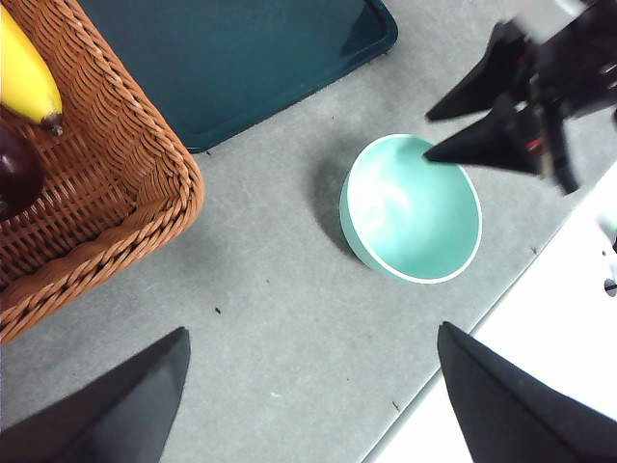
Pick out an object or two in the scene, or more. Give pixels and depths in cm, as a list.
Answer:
- plum [14,173]: 23.8 cm
- dark tray [240,59]: 37.0 cm
- basket [117,144]: 28.8 cm

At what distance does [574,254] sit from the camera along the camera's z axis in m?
0.46

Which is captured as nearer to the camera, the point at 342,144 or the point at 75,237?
the point at 75,237

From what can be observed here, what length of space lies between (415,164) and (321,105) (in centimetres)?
9.9

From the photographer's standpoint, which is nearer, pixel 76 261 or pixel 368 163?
pixel 76 261

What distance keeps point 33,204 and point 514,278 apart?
404 mm

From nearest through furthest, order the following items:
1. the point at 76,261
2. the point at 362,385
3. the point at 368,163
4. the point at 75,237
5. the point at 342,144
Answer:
the point at 76,261 → the point at 75,237 → the point at 362,385 → the point at 368,163 → the point at 342,144

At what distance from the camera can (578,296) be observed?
0.45 metres

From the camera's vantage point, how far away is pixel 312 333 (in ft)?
1.10

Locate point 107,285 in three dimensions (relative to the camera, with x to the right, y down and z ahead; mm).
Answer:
(-138, 35, 292)

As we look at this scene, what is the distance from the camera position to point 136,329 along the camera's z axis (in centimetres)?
29.2

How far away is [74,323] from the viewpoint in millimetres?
280

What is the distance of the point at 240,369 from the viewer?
310 millimetres

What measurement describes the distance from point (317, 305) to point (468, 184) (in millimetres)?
158

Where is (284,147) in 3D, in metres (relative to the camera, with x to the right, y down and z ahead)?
(-0.026, -0.072, 0.369)

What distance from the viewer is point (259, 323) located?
1.061 ft

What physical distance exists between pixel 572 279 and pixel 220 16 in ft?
1.39

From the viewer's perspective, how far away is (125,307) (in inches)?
11.53
